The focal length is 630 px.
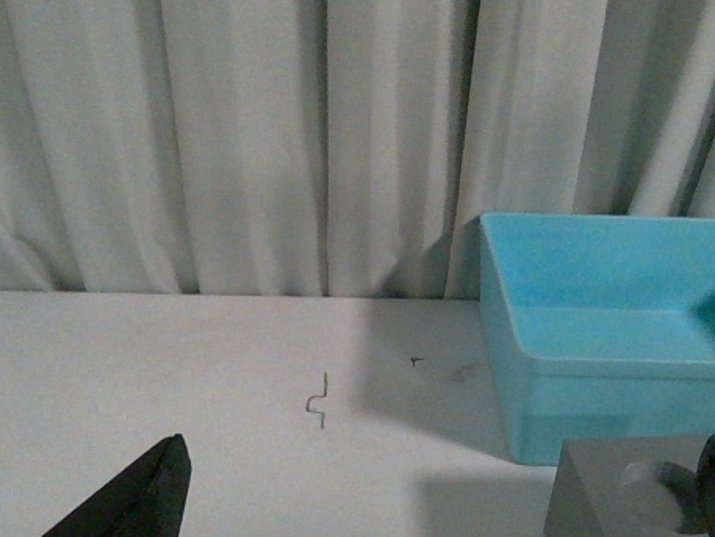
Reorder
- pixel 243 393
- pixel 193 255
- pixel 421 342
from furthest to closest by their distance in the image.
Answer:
1. pixel 193 255
2. pixel 421 342
3. pixel 243 393

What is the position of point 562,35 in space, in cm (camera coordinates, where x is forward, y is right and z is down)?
(51.4, 16.7, -18.9)

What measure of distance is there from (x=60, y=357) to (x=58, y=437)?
108 millimetres

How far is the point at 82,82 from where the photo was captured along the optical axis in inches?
21.42

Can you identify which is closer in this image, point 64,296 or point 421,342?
point 421,342

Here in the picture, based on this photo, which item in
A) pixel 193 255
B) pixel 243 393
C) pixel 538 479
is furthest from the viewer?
pixel 193 255

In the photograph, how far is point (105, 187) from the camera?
1.948ft

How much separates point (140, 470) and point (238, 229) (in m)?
0.542

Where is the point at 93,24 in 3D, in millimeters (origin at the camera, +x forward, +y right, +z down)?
(521, -213, -197)

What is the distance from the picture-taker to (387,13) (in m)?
0.509

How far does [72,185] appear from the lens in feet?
1.944

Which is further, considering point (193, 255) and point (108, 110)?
point (193, 255)

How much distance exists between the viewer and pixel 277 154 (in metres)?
0.580

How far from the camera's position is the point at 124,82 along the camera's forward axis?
0.550m

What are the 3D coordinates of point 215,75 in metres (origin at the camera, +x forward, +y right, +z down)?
(0.539, -0.119, -0.161)

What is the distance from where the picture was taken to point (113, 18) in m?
0.525

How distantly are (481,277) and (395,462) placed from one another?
217 millimetres

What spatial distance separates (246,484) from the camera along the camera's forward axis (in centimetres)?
43.4

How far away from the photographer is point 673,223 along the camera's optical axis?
23.11 inches

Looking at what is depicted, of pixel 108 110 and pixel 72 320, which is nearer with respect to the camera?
pixel 108 110

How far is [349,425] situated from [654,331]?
1.064 feet

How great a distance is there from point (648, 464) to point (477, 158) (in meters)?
0.309

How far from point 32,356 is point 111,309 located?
9.3cm
